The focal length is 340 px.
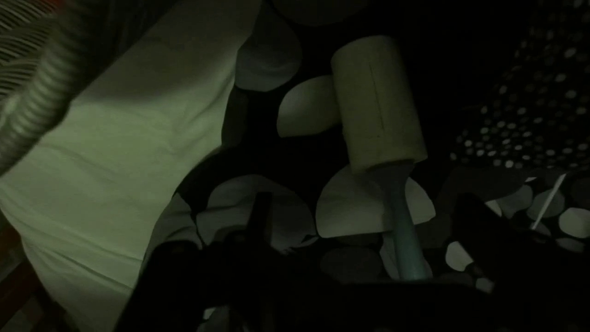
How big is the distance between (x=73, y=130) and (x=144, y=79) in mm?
120

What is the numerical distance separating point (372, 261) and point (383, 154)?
0.234 metres

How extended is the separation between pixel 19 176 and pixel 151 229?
0.618ft

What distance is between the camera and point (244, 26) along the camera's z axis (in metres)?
0.317

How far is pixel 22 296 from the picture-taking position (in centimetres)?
60.9

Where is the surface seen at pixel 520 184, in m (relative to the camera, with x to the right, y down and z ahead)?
(0.200, 0.015, 0.303)

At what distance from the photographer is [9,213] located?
49.4 centimetres

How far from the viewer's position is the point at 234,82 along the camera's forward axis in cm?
32.4

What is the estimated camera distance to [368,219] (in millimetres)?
306

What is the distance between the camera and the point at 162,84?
0.357 m

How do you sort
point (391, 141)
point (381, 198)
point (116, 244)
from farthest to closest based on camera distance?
point (116, 244), point (381, 198), point (391, 141)

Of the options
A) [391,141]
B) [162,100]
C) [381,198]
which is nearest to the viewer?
[391,141]

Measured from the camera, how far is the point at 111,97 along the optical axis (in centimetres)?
37.2

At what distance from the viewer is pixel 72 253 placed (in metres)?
0.510

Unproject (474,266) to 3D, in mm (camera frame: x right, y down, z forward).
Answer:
(214, 120, 410)

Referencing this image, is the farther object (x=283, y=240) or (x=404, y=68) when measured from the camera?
(x=283, y=240)

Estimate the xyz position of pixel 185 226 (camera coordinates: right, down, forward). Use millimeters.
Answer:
(-106, 56, 320)

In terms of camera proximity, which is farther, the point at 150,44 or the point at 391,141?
the point at 150,44

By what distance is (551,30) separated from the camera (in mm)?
153

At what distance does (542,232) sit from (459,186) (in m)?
0.215

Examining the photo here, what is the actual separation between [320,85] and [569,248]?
37.0 centimetres

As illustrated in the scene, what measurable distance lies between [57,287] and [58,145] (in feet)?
0.996
